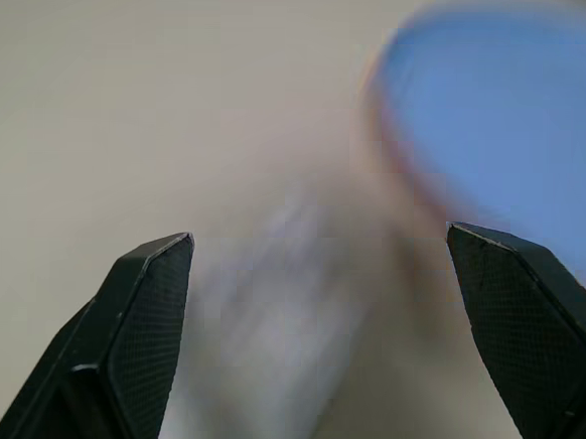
[request] I need to know: is the surface at (x=502, y=271) over 10 cm from the camera? Format: JSON
[reply] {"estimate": false}
[request] Give me the range from the camera to the surface at (x=538, y=331). Answer in cm. Format: JSON
[reply] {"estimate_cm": 6.8}
[request] how far between the surface at (x=506, y=397) and the surface at (x=515, y=310)
Answer in cm. Format: JSON
[reply] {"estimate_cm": 1.8}
